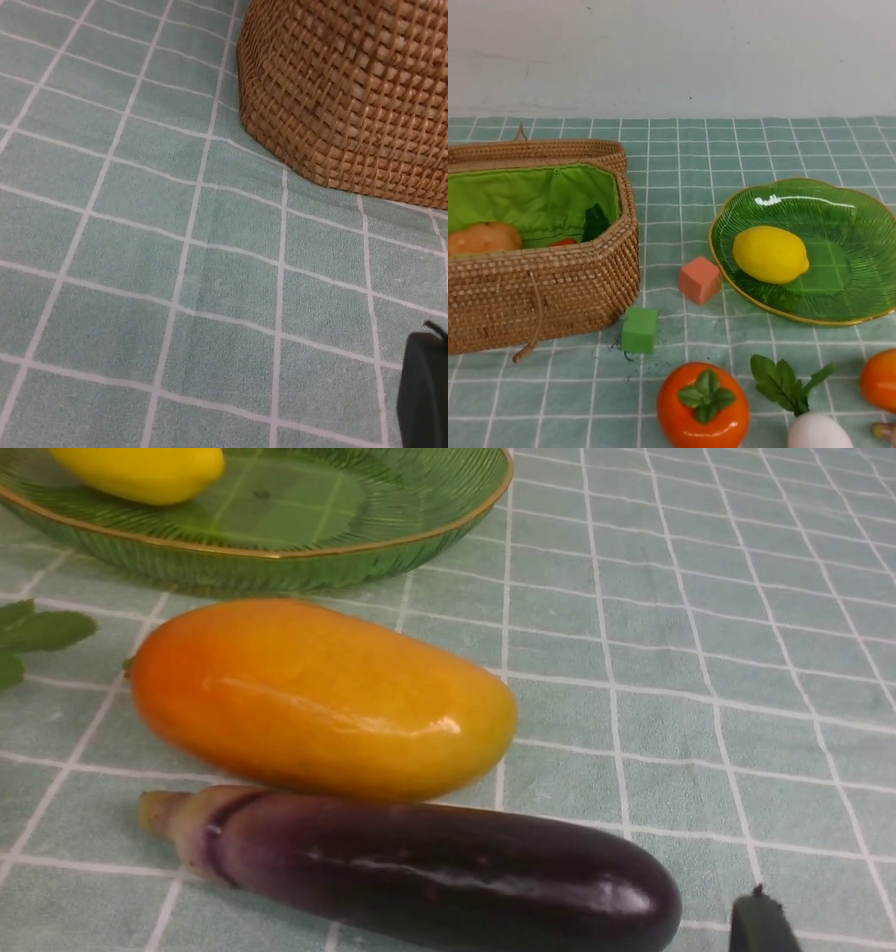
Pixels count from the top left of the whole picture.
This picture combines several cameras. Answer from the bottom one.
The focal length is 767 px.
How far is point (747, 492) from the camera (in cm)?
51.8
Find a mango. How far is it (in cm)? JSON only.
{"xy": [324, 698], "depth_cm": 22.8}
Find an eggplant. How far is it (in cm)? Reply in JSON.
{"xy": [427, 889], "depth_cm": 19.9}
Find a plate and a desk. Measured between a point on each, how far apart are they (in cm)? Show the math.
Plate: at (342, 554), depth ≈ 30.6 cm
Desk: at (791, 660), depth ≈ 38.0 cm
Difference in the image plane ≈ 20.4 cm
Depth difference = 38.0 − 30.6 = 7.4 cm
Straight-line distance = √(difference in the image plane² + depth difference²) = √(20.4² + 7.4²) = 21.7 cm
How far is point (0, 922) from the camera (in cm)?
21.2
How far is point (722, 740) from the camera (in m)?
0.325
